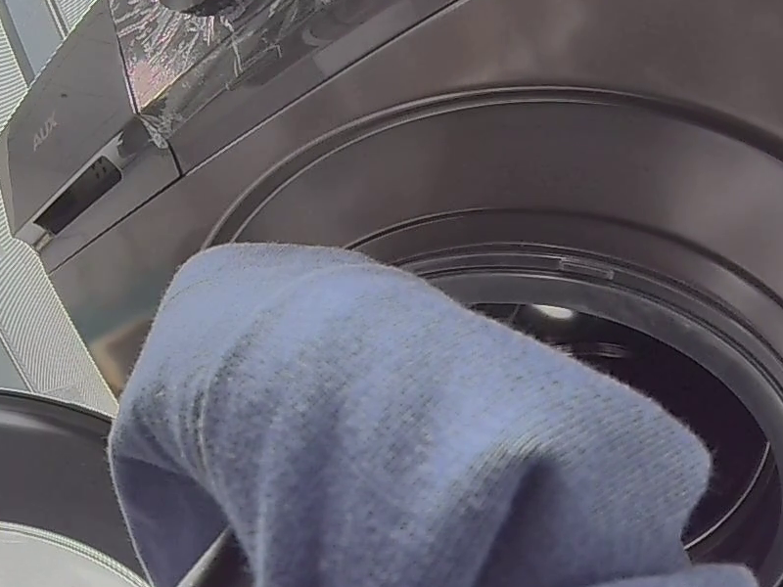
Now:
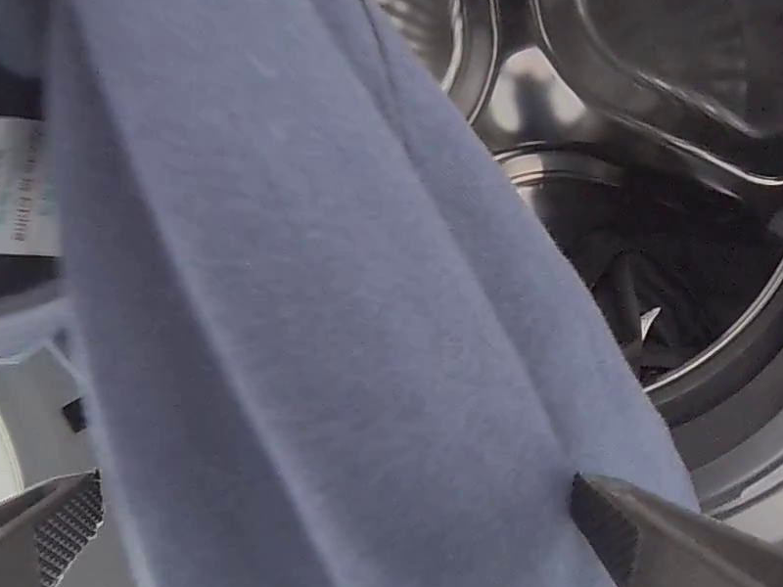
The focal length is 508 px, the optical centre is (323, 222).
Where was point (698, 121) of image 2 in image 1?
hidden
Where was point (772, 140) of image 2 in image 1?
hidden
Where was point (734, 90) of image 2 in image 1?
hidden
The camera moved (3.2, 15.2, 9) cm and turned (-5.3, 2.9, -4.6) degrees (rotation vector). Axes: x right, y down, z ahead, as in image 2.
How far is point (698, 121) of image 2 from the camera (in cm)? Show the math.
Match in image 1: hidden, so can't triangulate
Depth by eye ≈ 34.9 cm
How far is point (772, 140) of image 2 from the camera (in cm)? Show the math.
Match in image 1: hidden, so can't triangulate
Depth by eye ≈ 32.7 cm
